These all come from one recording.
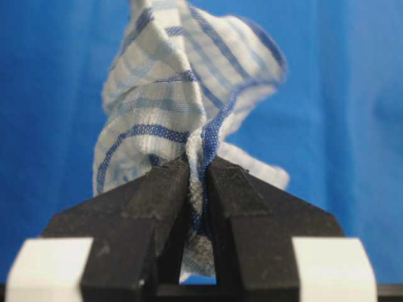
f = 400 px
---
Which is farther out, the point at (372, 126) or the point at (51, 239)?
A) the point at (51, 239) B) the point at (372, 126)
B

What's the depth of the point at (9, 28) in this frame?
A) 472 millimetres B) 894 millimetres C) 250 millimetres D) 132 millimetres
A

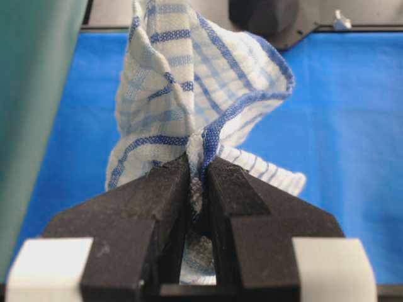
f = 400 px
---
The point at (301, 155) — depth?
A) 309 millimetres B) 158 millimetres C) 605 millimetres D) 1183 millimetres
C

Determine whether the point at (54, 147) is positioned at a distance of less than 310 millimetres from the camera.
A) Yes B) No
B

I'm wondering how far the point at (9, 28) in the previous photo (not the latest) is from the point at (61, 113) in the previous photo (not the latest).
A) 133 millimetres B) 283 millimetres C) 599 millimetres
A

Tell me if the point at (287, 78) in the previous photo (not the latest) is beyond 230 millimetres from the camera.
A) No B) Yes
B

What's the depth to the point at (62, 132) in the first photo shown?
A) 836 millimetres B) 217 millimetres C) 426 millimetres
C

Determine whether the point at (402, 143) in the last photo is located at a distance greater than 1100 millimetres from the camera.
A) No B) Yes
A

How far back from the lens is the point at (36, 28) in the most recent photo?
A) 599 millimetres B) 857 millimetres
A

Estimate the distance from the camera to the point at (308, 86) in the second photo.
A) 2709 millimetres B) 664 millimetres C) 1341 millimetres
B

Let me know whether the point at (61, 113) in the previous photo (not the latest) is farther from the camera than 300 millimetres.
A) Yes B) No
A

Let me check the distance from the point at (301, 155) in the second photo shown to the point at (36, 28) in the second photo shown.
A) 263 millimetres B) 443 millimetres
B

